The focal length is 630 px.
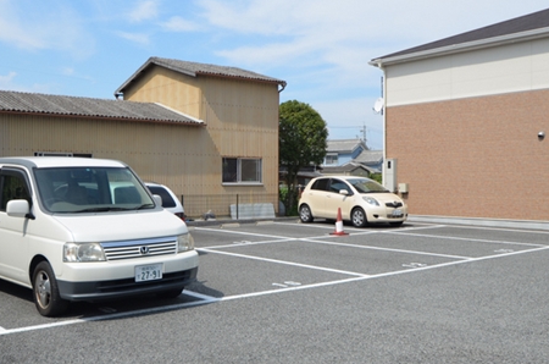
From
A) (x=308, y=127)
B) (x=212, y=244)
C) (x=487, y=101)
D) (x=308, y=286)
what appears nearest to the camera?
(x=308, y=286)

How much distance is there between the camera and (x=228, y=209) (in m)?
22.3

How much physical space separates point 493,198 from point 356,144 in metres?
53.7

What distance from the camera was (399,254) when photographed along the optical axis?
12006mm

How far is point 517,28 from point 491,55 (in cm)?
114

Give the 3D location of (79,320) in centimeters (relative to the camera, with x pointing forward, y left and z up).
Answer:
(666, 205, -146)

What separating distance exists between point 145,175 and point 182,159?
152cm

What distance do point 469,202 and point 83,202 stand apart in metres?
15.6

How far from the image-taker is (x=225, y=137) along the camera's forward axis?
22.5 meters

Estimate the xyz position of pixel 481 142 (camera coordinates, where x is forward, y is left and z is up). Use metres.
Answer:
(20.27, -6.68, 1.28)

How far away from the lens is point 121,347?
5.60 meters

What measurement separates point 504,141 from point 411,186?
12.7 feet

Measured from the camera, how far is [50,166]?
7.76 meters

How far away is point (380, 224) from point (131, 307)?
12.8m

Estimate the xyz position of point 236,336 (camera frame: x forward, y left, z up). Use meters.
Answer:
(5.92, 0.36, -1.45)

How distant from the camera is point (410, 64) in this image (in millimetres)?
22613

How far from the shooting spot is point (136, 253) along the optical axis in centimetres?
688

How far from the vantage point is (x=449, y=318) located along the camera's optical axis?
6613mm

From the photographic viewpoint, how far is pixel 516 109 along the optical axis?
19.5 metres

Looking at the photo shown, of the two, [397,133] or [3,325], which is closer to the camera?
[3,325]

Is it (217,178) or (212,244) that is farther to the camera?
(217,178)

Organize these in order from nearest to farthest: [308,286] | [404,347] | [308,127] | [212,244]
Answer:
[404,347]
[308,286]
[212,244]
[308,127]

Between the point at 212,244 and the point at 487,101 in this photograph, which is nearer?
the point at 212,244
